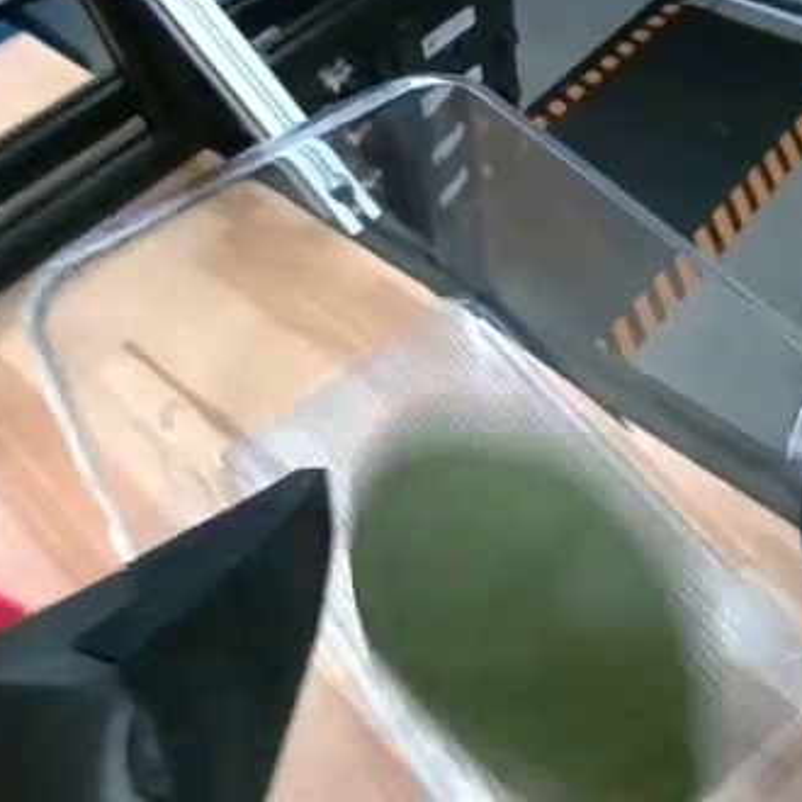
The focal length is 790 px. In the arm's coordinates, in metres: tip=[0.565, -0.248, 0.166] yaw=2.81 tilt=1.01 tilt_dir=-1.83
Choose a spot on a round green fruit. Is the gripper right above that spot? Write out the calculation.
Round green fruit: at (526, 589)
Where the gripper would land: (588, 760)
Offset right in the image: about -0.018 m
Offset up in the image: about 0.053 m
Image right, in the arm's axes = (cos(yaw), sin(yaw)) = (cos(2.81), sin(2.81)) = (-0.946, 0.326)
Image up, in the arm's axes = (-sin(yaw), cos(yaw)) = (-0.326, -0.946)
Move = offset right * image right + offset up * image up = -0.018 * (-0.946, 0.326) + 0.053 * (-0.326, -0.946) = (0.000, -0.056) m
New position = tip + move = (0.565, -0.248) + (0.000, -0.056) = (0.565, -0.304) m
Distance to move = sqrt(0.000^2 + (-0.056)^2) = 0.056 m
Lined up (within 0.02 m)? 0.056 >= 0.02, so no
